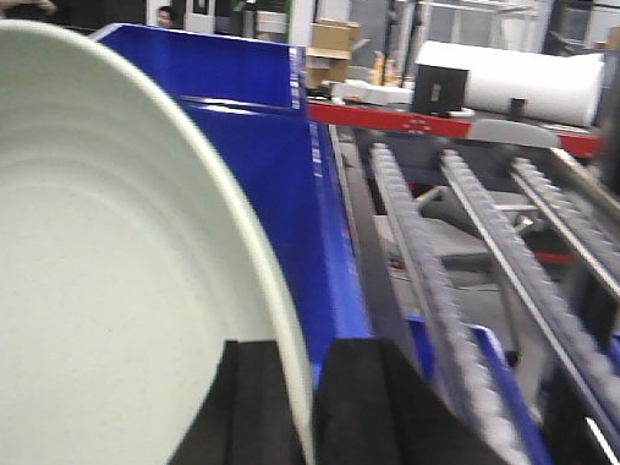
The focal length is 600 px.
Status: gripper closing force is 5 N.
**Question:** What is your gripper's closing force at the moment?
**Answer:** My gripper's closing force is 5 N.

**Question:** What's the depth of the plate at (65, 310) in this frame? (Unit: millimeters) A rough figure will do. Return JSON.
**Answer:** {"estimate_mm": 186}

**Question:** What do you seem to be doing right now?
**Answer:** I seem to be holding or handling a pale, round-edged object like a plate near a conveyor.

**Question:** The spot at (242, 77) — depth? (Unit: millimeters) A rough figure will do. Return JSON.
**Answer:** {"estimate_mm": 1145}

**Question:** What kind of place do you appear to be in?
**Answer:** It looks like an indoor industrial or workshop space with metal equipment.

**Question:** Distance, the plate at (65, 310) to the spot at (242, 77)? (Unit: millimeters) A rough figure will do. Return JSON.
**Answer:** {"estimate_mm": 1012}

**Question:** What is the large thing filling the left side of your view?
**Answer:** It is a pale, smooth object with a curved edge, which looks like a plate.

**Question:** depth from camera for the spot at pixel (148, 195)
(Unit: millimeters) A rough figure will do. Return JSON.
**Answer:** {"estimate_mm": 173}

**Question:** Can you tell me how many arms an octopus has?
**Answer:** Eight arms

